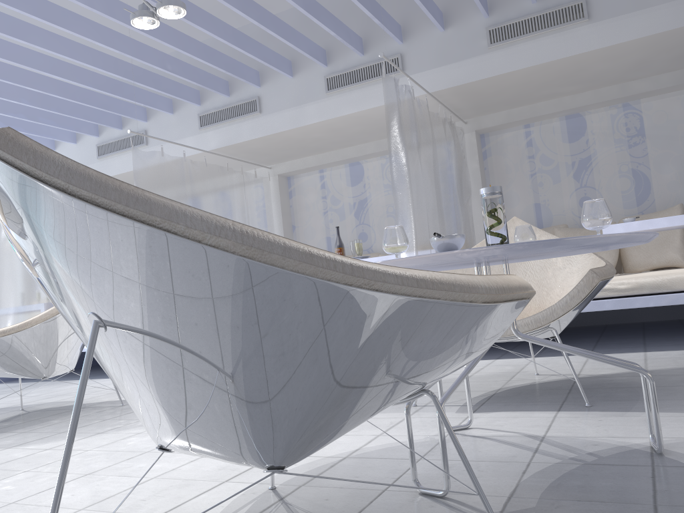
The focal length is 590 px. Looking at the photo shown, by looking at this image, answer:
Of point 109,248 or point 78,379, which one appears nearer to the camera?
point 109,248

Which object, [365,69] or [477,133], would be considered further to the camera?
[477,133]

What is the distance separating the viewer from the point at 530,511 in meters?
1.18

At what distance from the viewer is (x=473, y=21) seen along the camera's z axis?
4.55 meters

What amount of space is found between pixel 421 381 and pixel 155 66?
175 inches

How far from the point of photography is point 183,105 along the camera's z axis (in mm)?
5840

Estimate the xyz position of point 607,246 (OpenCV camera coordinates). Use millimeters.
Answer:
(622, -24, 1387)

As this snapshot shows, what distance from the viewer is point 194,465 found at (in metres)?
1.81

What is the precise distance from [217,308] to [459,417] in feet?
4.94

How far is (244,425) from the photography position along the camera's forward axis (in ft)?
2.88

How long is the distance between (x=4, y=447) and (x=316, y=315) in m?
2.27

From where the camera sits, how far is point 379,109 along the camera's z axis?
16.3 ft

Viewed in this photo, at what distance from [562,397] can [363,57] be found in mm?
3572

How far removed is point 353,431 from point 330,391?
4.21 ft

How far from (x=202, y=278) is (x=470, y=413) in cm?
138

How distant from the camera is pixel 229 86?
18.3 ft

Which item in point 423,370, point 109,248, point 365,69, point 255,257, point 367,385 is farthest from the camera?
point 365,69

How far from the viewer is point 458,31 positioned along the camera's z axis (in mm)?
4600

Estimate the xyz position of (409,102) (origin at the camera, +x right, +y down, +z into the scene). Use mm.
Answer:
(467, -1061, 4081)

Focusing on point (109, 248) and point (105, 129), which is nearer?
point (109, 248)

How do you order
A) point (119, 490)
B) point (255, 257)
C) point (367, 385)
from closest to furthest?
point (255, 257)
point (367, 385)
point (119, 490)

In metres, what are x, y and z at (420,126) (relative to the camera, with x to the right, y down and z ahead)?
(0.57, -0.95, 4.33)

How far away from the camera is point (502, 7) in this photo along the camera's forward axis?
4.45 meters
